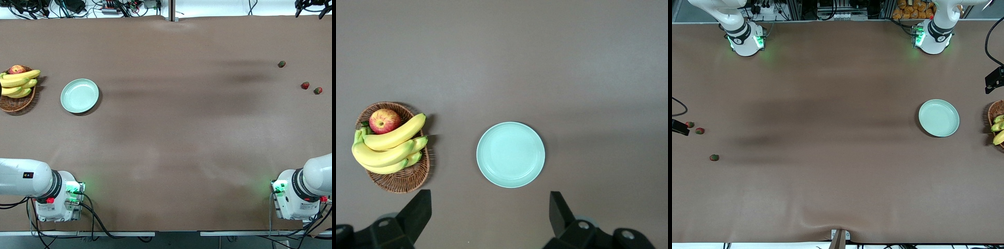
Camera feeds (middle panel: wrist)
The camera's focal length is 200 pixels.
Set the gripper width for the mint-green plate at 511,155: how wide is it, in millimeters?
about 201 mm

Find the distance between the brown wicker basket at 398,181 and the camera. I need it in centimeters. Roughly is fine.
about 62 cm

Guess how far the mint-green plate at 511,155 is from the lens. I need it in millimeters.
about 604 mm

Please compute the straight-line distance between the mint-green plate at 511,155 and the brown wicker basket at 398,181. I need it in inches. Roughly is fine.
about 14 in

